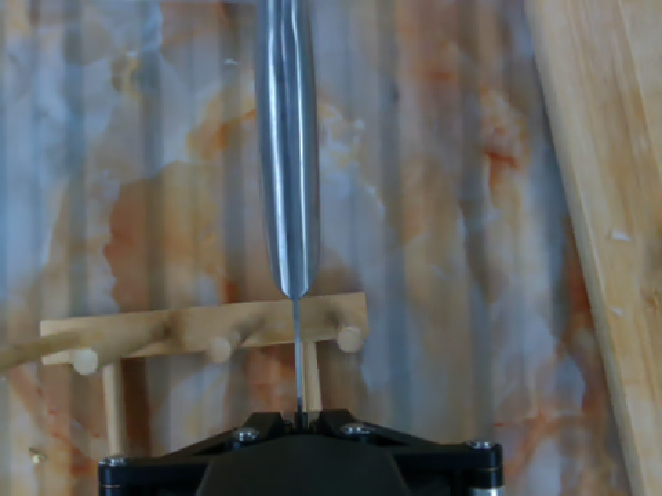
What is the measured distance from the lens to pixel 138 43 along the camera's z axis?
0.314 metres

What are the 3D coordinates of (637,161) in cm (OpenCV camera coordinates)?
(14.2, -4.0, 29.6)

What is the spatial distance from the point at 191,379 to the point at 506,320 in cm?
15.8

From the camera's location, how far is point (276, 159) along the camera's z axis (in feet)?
0.542

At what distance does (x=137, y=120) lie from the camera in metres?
0.313

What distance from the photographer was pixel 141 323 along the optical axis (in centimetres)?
29.6

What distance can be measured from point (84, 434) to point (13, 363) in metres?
0.089

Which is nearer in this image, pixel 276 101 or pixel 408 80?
pixel 276 101

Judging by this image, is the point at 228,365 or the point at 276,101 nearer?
the point at 276,101

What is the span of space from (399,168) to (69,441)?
0.213 m

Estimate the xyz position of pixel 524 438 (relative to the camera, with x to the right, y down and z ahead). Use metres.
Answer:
(0.094, 0.093, 0.307)

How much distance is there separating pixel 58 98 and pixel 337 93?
141 mm

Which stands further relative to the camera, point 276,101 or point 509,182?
point 509,182

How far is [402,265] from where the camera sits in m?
0.310

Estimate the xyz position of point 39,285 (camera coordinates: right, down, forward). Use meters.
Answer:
(-0.147, 0.019, 0.309)

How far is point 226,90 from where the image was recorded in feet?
1.029

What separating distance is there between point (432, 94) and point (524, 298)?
11.1cm

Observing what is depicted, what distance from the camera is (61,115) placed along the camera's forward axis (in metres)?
0.313

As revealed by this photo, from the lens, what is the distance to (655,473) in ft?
0.952

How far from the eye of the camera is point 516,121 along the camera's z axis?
0.314m

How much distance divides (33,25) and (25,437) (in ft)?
0.684
